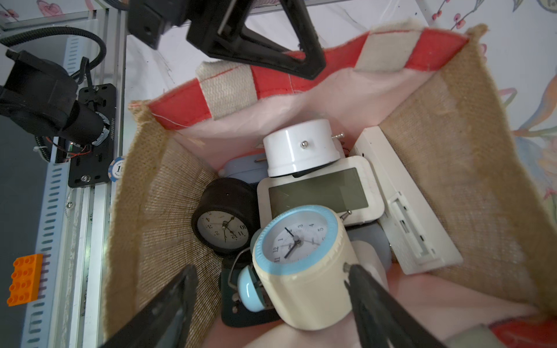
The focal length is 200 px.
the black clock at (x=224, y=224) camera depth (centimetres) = 23.9
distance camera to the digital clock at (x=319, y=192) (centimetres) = 22.4
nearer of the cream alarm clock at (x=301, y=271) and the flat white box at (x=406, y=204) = cream alarm clock
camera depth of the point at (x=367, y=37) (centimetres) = 13.9
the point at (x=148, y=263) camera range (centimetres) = 14.0
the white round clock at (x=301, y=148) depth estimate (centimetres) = 19.3
